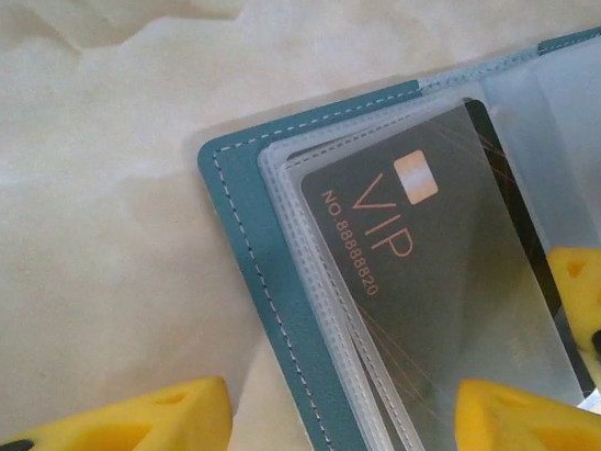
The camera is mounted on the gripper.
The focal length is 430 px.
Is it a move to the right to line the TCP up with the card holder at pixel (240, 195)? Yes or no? No.
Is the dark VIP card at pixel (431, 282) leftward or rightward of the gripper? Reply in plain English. The answer is right.
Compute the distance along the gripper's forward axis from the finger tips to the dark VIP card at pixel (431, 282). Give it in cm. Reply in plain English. Something like 1.8 cm.
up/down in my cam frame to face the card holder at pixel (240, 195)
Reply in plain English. Looks like up.
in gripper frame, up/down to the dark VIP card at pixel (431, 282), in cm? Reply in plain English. It's 1.9 cm up.
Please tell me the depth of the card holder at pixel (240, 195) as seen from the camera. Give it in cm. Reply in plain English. Depth: 9.2 cm.
